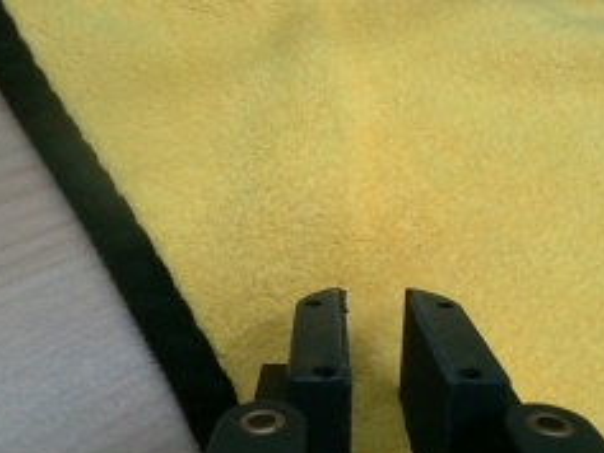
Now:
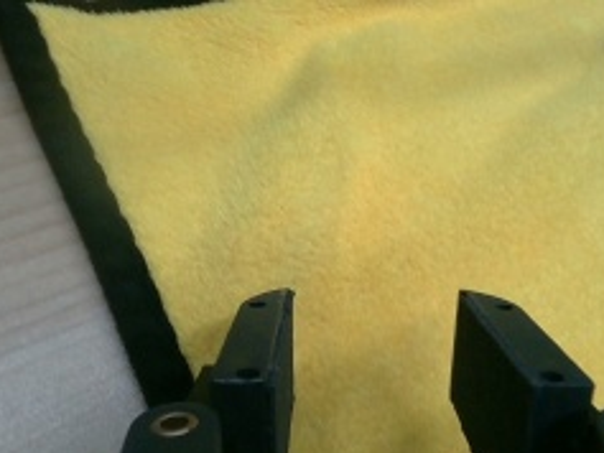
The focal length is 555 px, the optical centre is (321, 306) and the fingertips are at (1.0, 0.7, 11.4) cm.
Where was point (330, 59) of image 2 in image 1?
[310, 5]
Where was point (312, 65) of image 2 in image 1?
[292, 19]
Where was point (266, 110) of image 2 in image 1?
[251, 71]
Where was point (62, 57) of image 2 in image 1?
[32, 35]
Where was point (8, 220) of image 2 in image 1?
out of view
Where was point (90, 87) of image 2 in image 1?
[66, 65]
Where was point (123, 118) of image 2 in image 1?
[105, 93]
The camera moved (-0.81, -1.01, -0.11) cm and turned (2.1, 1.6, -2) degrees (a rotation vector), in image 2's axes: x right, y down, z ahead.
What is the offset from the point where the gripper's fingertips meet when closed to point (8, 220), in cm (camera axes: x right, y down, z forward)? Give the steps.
Match in image 1: out of view, so can't triangulate
Depth by eye: about 12.3 cm
Right of the camera = (x - centre x) * depth / focal length = (8 - 321) * 12.3 / 555 = -6.9 cm
Down from the camera = (y - centre y) * depth / focal length = (220 - 306) * 12.3 / 555 = -1.9 cm
Offset = (right, down, depth) - fingertips = (-6.9, -1.9, 12.3) - (1.0, 0.7, 11.4) = (-7.9, -2.6, 0.9) cm
Between the fingers? no
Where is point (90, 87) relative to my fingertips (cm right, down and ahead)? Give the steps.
Match in image 1: (66, 65)
Lens distortion: small
With the camera's turn undone = (66, 65) rotated by (-2.1, -1.6, 2) degrees = (59, 77)
Parallax in x = 59 - 90 = -31 px
Pixels from centre = 59 - 321 = -262 px
Depth = (focal length * move right - pixels from centre * move ahead) / parallax = (555 * (-0.81) - (-262) * (-0.11)) / (-31) = (-449.55 - 28.82) / (-31) = -478.37 / (-31) = 15.4 cm
Right of the camera = (x - centre x) * depth / focal length = (90 - 321) * 15.4 / 555 = -6.4 cm
Down from the camera = (y - centre y) * depth / focal length = (87 - 306) * 15.4 / 555 = -6.1 cm
Offset = (right, down, depth) - fingertips = (-6.4, -6.1, 15.4) - (1.0, 0.7, 11.4) = (-7.4, -6.8, 4.0) cm
Between the fingers? no
